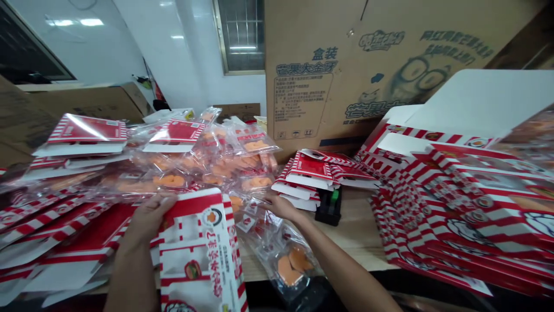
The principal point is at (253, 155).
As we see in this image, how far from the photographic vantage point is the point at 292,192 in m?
0.452

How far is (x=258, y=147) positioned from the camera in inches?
20.15

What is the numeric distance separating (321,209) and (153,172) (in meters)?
0.530

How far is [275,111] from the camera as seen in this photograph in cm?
47.7

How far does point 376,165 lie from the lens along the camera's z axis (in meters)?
0.508

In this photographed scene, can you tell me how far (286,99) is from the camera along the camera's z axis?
17.67 inches

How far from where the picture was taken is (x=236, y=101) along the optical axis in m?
1.849

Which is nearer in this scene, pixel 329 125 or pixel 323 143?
pixel 329 125

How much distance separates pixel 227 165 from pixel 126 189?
282mm

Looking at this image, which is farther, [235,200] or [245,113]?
[245,113]

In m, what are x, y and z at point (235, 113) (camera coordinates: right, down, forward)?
(-0.262, -0.789, 1.952)

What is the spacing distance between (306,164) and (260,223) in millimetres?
297

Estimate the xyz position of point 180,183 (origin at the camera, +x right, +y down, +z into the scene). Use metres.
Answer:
(-0.229, 0.117, 0.422)

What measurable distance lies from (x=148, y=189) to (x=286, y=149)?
1.688 ft

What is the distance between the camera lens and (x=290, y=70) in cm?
39.1

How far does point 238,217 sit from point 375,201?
1.494 ft

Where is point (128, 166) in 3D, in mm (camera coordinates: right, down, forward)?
(-401, 50, 437)

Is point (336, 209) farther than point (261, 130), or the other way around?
point (261, 130)

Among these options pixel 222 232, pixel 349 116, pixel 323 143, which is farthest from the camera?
pixel 323 143

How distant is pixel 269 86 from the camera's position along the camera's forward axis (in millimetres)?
421

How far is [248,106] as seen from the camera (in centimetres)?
200.5

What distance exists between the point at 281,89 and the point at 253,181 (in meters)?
0.425

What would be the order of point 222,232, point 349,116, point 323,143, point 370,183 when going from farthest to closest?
1. point 323,143
2. point 349,116
3. point 370,183
4. point 222,232
